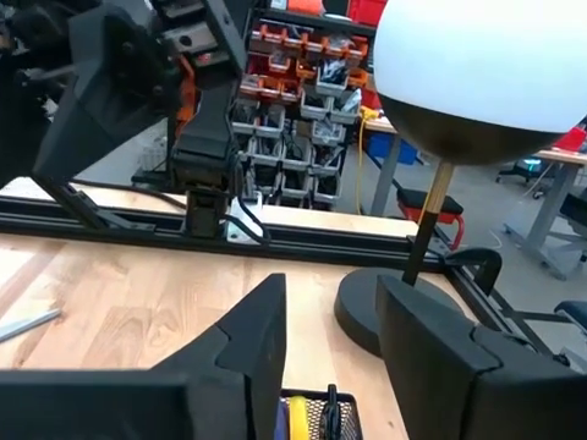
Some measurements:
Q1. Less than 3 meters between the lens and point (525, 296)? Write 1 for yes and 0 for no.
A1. 1

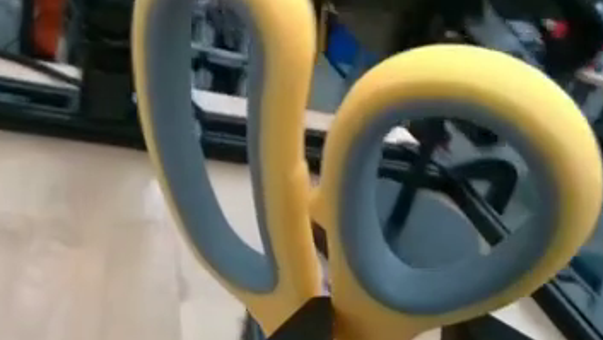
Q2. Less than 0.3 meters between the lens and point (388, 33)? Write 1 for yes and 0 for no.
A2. 1

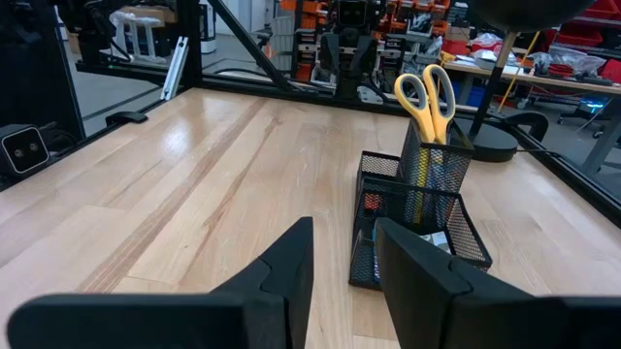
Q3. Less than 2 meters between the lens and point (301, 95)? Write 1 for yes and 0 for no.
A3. 1

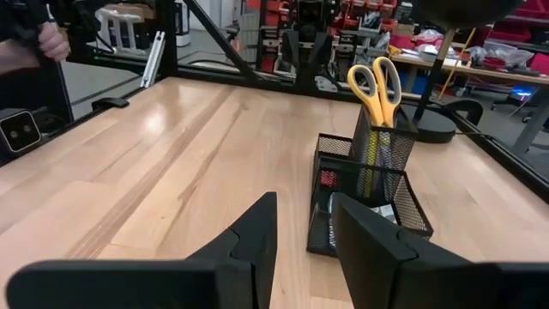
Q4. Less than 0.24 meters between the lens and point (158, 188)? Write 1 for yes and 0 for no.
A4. 0

